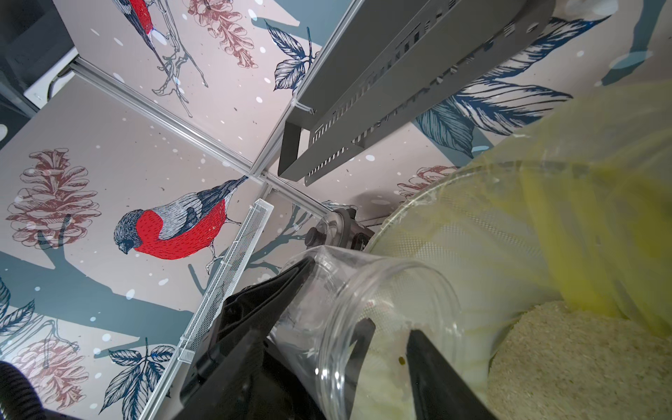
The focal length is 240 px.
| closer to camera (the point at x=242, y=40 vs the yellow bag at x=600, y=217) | The yellow bag at x=600, y=217. |
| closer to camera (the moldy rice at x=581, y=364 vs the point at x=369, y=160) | The moldy rice at x=581, y=364. |
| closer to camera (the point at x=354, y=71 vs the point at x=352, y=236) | The point at x=354, y=71. |
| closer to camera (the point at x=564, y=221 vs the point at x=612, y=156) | The point at x=612, y=156. |
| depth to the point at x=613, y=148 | 124 mm. |
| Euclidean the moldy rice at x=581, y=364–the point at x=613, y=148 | 265 mm. |
